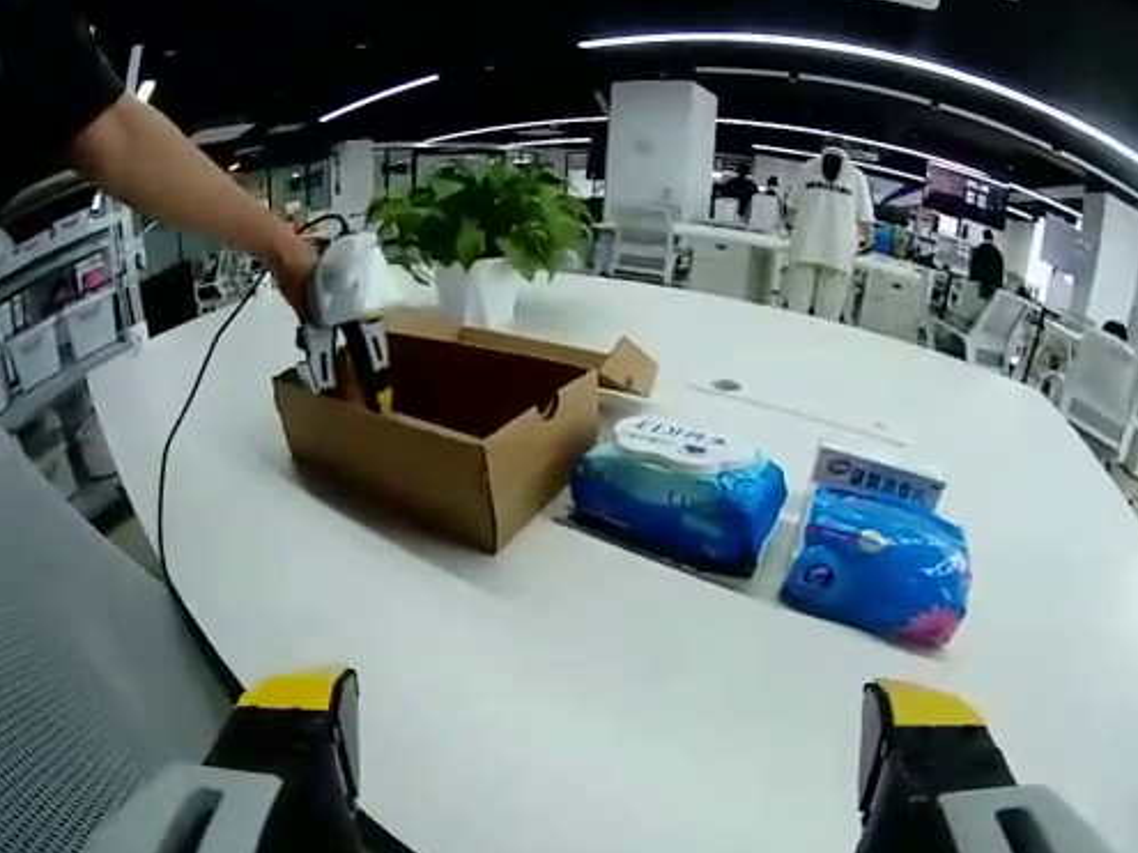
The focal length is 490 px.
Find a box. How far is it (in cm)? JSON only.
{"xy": [460, 382], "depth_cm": 47.9}
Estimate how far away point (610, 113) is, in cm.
474.3
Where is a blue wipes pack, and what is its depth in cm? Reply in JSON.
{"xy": [686, 495], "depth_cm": 32.8}
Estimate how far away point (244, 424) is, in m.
0.494
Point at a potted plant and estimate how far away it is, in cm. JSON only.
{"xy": [490, 226], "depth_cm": 69.1}
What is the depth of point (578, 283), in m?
1.183
